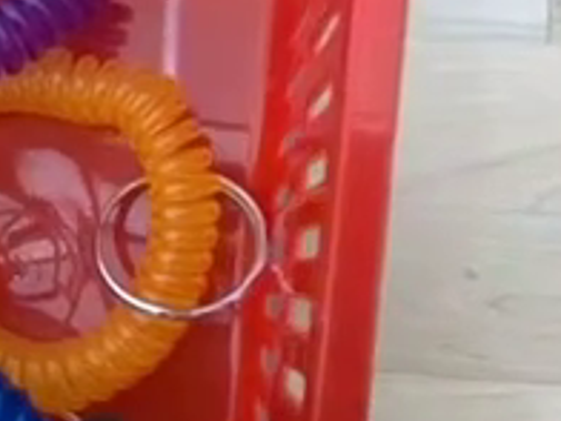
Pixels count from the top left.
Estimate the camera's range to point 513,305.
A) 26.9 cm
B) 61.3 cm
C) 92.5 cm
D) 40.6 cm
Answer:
A)
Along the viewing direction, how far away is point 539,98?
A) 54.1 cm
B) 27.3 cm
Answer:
B)
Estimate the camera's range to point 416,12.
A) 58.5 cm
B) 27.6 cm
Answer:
B)
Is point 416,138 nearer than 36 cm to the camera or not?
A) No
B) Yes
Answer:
B)
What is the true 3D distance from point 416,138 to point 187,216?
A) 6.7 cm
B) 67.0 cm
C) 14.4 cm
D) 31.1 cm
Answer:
C)
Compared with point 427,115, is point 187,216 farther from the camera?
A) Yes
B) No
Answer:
B)
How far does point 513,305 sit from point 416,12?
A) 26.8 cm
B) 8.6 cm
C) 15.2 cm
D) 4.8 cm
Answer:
B)
